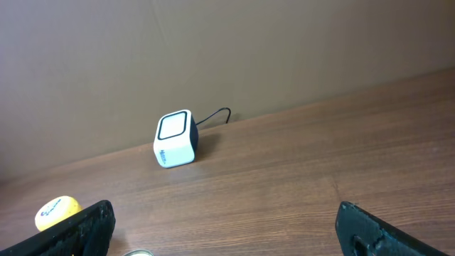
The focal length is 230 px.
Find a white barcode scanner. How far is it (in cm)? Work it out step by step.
Location: (178, 136)
Opposite edges: (153, 144), (198, 133)
Apparent span = √((198 - 153)² + (144 - 133)²) = 46 px
Physical span ≈ 10.4 cm
Distance = focal length × physical span / apparent span = 230 × 10.4 / 46 = 52.0 cm
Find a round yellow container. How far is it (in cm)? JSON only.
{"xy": [64, 206], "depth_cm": 33.9}
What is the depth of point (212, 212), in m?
0.359
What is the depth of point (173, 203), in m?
0.412
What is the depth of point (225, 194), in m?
0.389
